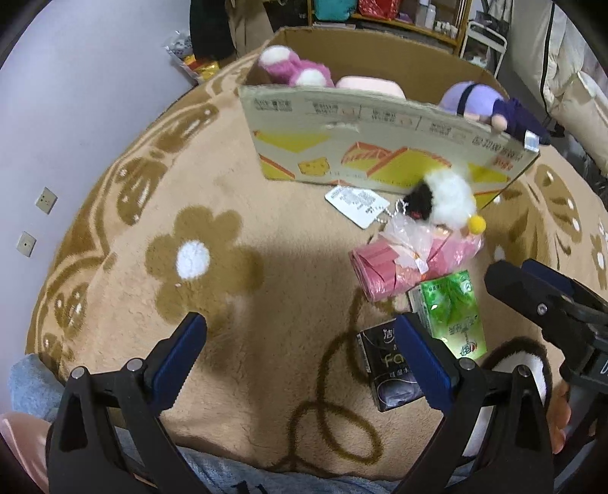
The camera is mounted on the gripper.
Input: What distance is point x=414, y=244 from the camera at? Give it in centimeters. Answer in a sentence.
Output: It's about 16.9 cm away.
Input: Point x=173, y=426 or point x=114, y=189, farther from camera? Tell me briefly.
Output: Farther: point x=114, y=189
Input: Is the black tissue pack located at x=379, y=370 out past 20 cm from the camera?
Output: no
